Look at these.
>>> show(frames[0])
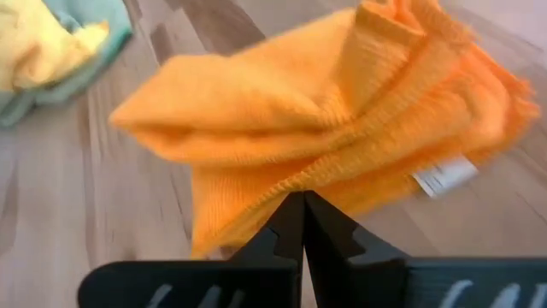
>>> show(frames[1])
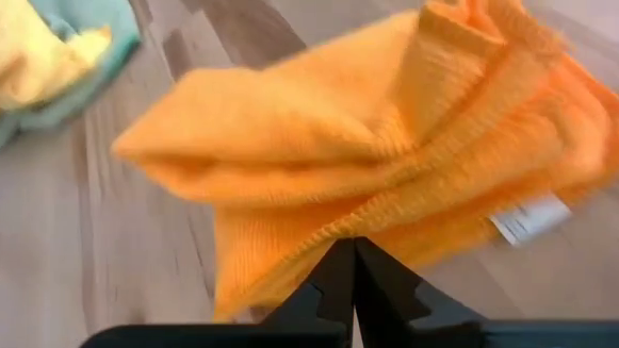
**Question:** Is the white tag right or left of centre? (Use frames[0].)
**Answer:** right

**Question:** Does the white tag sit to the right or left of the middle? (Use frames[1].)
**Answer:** right

